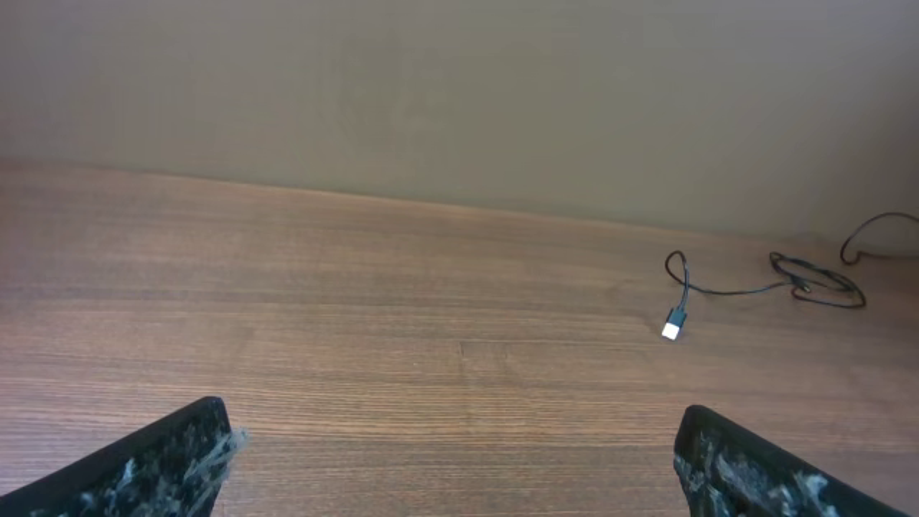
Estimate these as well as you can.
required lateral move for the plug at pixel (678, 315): right
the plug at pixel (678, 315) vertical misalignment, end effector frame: 175 millimeters down
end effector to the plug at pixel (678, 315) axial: 312 millimeters
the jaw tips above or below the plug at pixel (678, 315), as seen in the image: below
